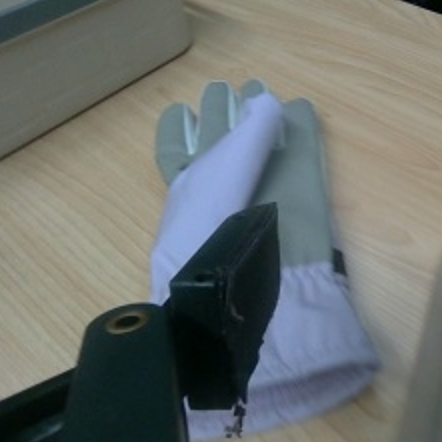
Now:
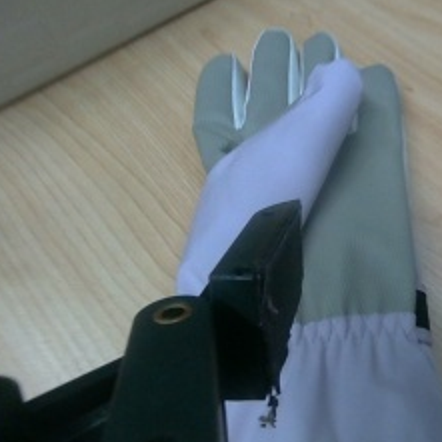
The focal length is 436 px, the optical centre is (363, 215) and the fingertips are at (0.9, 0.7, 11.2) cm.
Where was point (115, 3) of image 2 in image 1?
[84, 73]
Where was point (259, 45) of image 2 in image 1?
[203, 94]
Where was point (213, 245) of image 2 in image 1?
[177, 236]
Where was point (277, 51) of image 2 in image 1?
[218, 96]
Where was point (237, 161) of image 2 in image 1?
[190, 175]
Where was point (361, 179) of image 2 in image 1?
[287, 179]
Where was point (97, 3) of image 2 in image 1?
[70, 74]
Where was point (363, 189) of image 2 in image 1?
[289, 186]
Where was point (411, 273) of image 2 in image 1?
[328, 238]
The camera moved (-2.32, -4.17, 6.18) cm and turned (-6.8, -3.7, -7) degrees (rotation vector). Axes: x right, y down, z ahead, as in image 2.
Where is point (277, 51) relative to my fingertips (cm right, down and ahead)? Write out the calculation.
Match in image 1: (218, 96)
Lens distortion: small
Without the rotation = (218, 96) rotated by (6.8, 3.7, 7) degrees = (262, 25)
Parallax in y = 25 - 51 = -26 px
Pixels from centre = 25 - 215 = -190 px
Depth = (focal length × move down - pixels from centre × move ahead) / parallax = (436 × (-4.17) - (-190) × 6.18) / (-26) = (-1818.12 - (-1174.2)) / (-26) = -643.92 / (-26) = 24.8 cm
Right of the camera = (x - centre x) × depth / focal length = (277 - 363) × 24.8 / 436 = -4.9 cm
Down from the camera = (y - centre y) × depth / focal length = (51 - 215) × 24.8 / 436 = -9.3 cm
Offset = (right, down, depth) - fingertips = (-4.9, -9.3, 24.8) - (0.9, 0.7, 11.2) = (-5.8, -10.0, 13.6) cm
Between the fingers? no
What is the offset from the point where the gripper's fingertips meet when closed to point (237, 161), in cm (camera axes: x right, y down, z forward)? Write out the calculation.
Match in image 1: (190, 175)
Lens distortion: small
Without the rotation = (190, 175) rotated by (6.8, 3.7, 7) degrees = (228, 104)
Parallax in y = 104 - 161 = -57 px
Pixels from centre = 104 - 215 = -111 px
Depth = (focal length × move down - pixels from centre × move ahead) / parallax = (436 × (-4.17) - (-111) × 6.18) / (-57) = (-1818.12 - (-685.98)) / (-57) = -1132.14 / (-57) = 19.9 cm
Right of the camera = (x - centre x) × depth / focal length = (237 - 363) × 19.9 / 436 = -5.8 cm
Down from the camera = (y - centre y) × depth / focal length = (161 - 215) × 19.9 / 436 = -2.5 cm
Offset = (right, down, depth) - fingertips = (-5.8, -2.5, 19.9) - (0.9, 0.7, 11.2) = (-6.7, -3.2, 8.7) cm
Between the fingers? no
